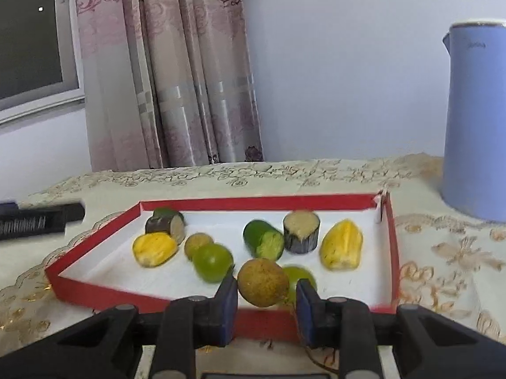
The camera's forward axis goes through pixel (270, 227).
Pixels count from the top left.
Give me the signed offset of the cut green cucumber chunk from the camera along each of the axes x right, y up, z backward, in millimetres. (-2, -31, -296)
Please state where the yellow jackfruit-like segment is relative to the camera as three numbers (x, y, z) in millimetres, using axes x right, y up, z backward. (65, -39, -271)
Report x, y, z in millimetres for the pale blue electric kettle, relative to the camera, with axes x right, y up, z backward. (259, 92, -277)
